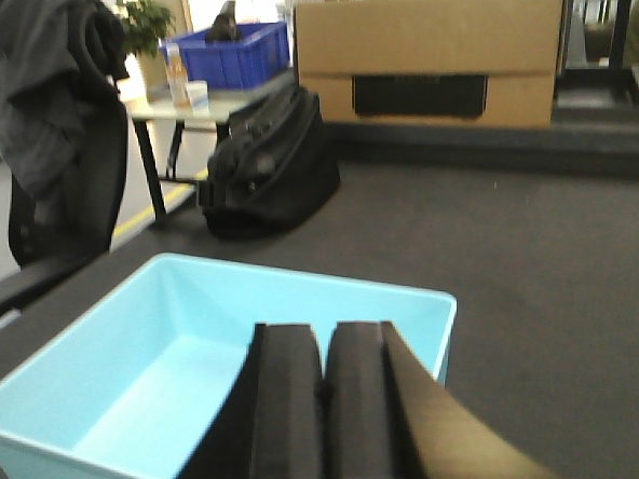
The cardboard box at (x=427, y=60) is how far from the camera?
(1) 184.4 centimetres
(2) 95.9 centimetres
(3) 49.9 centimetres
(2)
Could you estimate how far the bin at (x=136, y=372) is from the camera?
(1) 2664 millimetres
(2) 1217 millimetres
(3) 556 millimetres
(3)
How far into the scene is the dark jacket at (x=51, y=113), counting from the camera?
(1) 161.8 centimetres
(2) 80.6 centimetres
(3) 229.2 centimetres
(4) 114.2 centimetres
(4)
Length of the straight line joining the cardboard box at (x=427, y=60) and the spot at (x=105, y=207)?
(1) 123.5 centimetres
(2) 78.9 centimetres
(2)
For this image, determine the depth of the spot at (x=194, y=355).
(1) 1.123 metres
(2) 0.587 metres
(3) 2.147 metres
(2)
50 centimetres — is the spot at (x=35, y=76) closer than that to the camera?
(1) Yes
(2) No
(2)
